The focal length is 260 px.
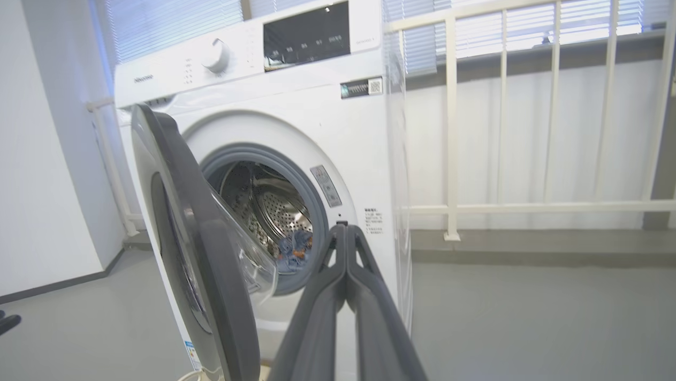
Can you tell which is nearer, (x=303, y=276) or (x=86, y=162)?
(x=303, y=276)

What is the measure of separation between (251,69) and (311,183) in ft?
0.731

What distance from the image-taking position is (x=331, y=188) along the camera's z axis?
1.567 feet

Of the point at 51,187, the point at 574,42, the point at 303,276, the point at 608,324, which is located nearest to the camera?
the point at 303,276

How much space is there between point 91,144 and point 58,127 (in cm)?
20.3

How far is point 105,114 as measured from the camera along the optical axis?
1487mm

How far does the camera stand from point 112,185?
61.99 inches

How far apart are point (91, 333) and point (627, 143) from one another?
2200 millimetres

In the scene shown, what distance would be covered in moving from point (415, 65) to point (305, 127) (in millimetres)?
843

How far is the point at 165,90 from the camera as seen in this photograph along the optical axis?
49.7cm

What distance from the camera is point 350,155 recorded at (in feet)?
1.437

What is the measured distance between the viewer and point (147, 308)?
1052 millimetres

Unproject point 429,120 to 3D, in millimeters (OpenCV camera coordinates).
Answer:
(404, -309, 1158)

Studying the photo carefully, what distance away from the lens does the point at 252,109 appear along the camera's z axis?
46.1cm

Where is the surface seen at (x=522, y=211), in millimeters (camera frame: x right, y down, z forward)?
(800, 91, 1130)

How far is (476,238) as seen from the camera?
1.216 metres

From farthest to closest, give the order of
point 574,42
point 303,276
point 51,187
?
point 51,187 → point 574,42 → point 303,276

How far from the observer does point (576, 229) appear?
1143mm

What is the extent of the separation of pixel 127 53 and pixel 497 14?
184.0cm

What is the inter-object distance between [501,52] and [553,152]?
465 millimetres

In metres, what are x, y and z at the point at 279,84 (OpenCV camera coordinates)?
(-0.098, -0.177, 0.440)

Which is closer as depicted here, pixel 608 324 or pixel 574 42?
pixel 608 324

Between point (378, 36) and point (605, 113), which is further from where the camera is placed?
point (605, 113)
